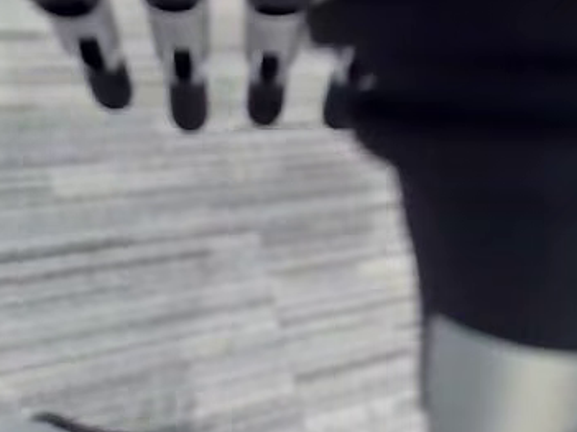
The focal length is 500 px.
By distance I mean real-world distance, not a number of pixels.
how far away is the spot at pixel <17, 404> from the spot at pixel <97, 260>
About 167 mm.

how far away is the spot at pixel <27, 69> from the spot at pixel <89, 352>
About 349 mm.

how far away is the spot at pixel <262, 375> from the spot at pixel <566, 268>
About 566 mm.

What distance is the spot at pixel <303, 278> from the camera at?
Roughly 643 mm.

